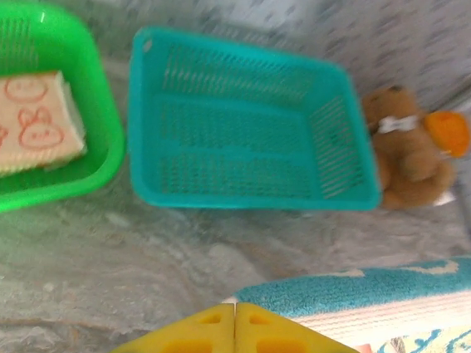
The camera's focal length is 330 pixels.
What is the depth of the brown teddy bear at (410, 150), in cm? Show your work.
True size ≈ 21.9 cm
Endpoints: (398, 85), (421, 205)
Size in pixels = sqrt((421 - 398)^2 + (205 - 85)^2) = 122 px
Distance from the camera = focal length * true size / size in pixels = 330 * 21.9 / 122 = 59.2 cm
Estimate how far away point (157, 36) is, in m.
0.446
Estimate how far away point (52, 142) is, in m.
0.396
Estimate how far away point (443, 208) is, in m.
0.668
